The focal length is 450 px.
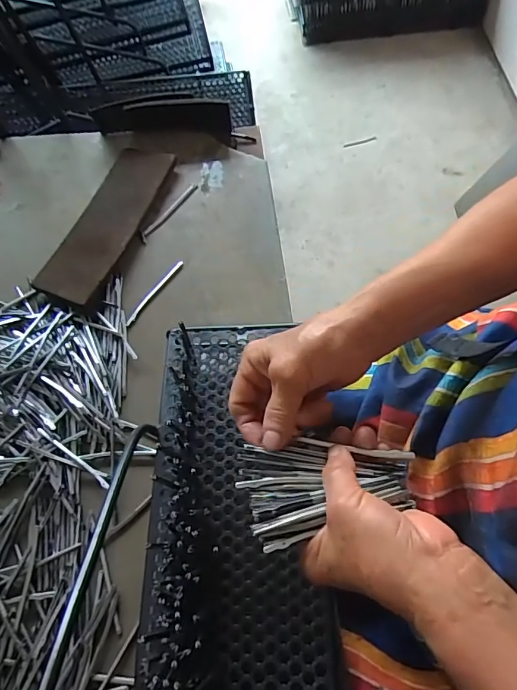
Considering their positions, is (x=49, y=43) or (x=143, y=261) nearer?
(x=143, y=261)

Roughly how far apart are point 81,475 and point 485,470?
0.376 metres

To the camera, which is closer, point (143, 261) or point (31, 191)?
point (143, 261)

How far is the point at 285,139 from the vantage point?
138.2 centimetres

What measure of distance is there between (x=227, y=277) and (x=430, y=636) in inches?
16.54

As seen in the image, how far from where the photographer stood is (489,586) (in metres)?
0.246

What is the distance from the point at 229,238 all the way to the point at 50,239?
9.22 inches

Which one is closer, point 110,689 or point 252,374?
point 252,374

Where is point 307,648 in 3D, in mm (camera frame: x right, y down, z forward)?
(36, 219, 327)

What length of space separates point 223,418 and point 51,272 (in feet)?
0.995

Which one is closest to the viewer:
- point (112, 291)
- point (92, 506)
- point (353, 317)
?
point (353, 317)

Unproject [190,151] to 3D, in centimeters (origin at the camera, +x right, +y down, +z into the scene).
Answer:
(-9.7, -27.4, 64.1)

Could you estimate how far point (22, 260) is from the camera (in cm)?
57.5

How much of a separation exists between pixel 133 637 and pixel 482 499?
0.322 meters

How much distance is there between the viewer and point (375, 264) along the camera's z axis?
1166 millimetres

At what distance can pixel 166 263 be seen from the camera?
57.0 cm

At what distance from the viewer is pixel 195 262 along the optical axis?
573 millimetres

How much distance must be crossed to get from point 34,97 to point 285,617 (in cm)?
96.0

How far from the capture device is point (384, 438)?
1.504ft

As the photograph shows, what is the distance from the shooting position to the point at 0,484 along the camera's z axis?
463 millimetres

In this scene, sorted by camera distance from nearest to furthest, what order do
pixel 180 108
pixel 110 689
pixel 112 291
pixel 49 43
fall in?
pixel 110 689
pixel 112 291
pixel 180 108
pixel 49 43

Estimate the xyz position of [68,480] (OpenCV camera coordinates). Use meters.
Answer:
(-0.194, 0.138, 0.460)

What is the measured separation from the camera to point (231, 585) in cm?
35.1
